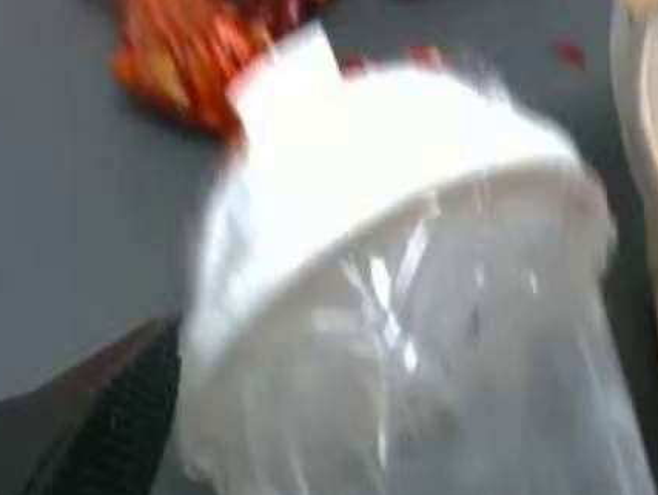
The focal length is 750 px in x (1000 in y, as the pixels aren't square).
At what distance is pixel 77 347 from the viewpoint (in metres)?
0.180

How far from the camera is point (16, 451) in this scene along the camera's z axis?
0.292 feet

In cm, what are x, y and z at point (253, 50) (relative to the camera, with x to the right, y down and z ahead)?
(-2.1, -4.2, 22.0)

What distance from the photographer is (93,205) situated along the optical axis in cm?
20.1

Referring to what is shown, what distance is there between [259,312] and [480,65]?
0.614 feet

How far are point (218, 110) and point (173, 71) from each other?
0.047 feet

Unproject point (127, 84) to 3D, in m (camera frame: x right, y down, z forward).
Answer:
(-0.056, -0.034, 0.222)

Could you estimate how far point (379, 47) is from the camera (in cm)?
27.7

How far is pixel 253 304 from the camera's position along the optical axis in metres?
0.127

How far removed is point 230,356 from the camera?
13.1 centimetres

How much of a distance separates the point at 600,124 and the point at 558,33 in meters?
0.043

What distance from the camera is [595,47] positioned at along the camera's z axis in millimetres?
323

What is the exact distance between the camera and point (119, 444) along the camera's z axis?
0.102 metres

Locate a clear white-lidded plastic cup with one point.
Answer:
[423, 400]

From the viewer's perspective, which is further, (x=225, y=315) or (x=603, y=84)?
(x=603, y=84)

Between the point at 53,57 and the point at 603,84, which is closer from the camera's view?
the point at 53,57

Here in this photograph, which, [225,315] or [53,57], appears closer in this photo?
[225,315]

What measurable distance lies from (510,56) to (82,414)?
240 millimetres
